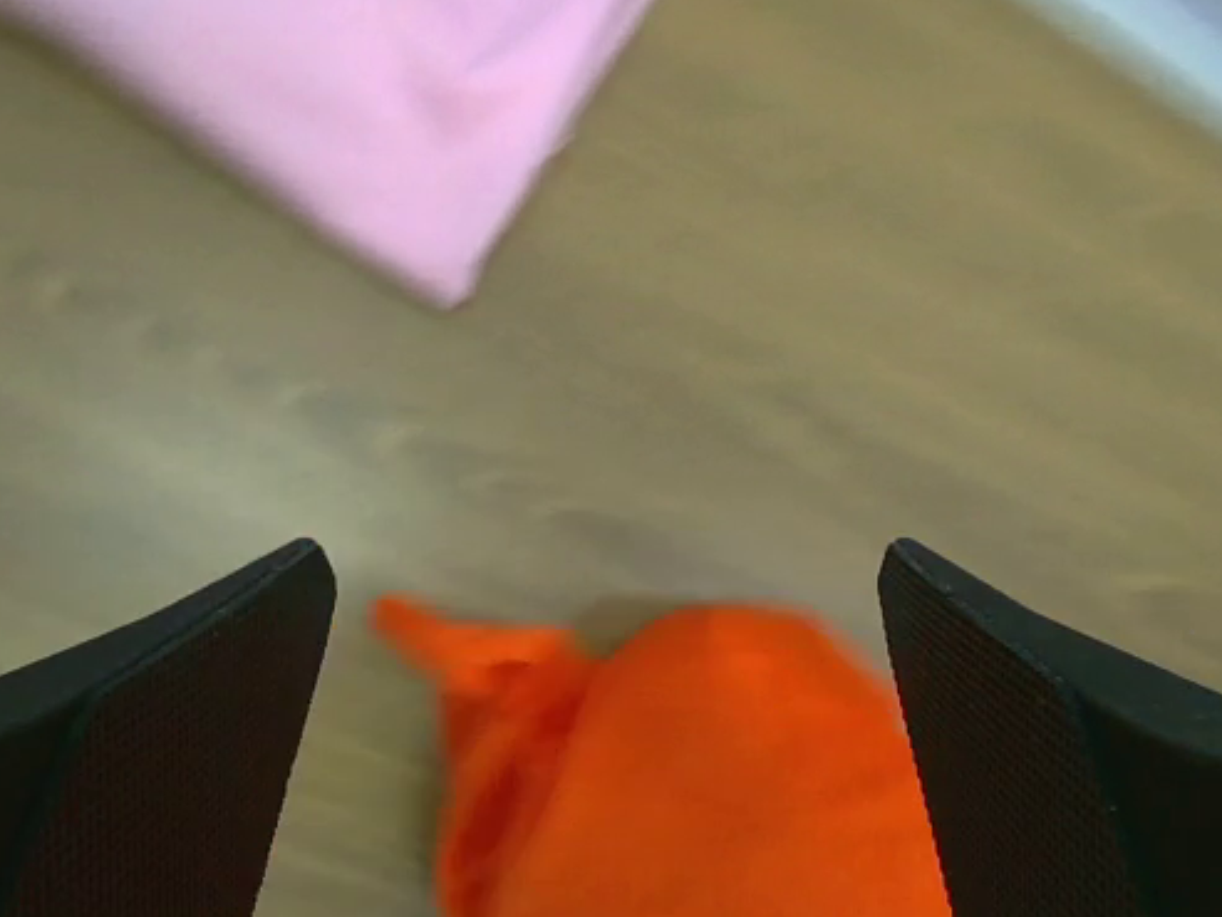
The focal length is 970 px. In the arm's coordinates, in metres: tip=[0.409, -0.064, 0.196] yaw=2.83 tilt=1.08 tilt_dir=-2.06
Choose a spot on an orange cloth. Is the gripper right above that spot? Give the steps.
Orange cloth: at (687, 838)
Where the gripper would land: (455, 594)
Gap right in the picture ≈ 0.063 m
Gap up in the picture ≈ -0.071 m
Picture right, in the arm's axes = (cos(yaw), sin(yaw)) = (cos(2.83), sin(2.83)) = (-0.952, 0.307)
Picture up, in the arm's axes = (-sin(yaw), cos(yaw)) = (-0.307, -0.952)
Move = gap right × picture right + gap up × picture up = 0.063 × (-0.952, 0.307) + (-0.071) × (-0.307, -0.952) = (-0.038, 0.087) m
Goal = tip + move = (0.409, -0.064) + (-0.038, 0.087) = (0.371, 0.023) m
Distance to move = √((-0.038)² + 0.087²) = 0.095 m
Lined up (within 0.02 m)? 0.095 ≥ 0.02, so no
